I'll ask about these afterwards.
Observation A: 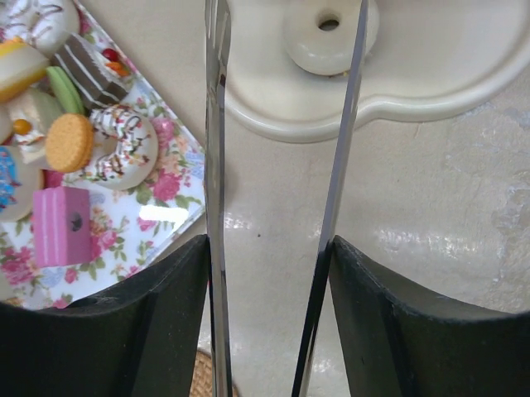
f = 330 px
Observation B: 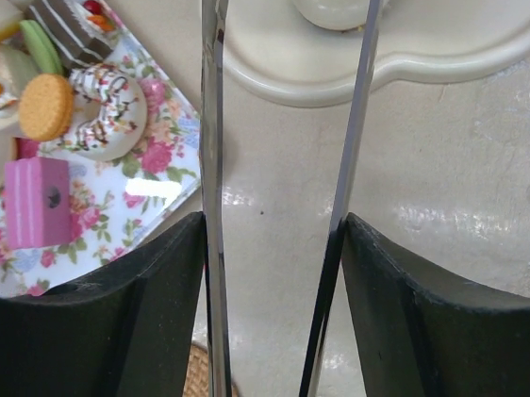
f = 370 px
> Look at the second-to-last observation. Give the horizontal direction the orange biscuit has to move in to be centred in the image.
right
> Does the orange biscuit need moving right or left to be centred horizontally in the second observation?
right
